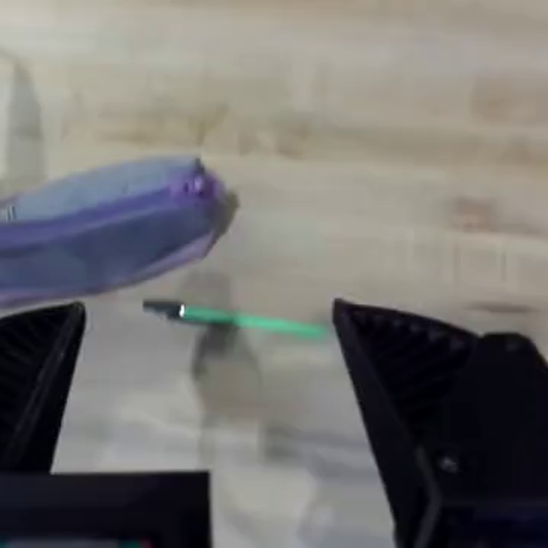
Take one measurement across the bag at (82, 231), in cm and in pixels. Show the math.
Actual span ≈ 9.0 cm
Edge pixels: (68, 176), (98, 291)
Apparent span = √((98 − 68)² + (291 − 176)²) = 119 px
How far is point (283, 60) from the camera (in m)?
0.471
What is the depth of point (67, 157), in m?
0.477
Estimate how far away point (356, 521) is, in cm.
41.3
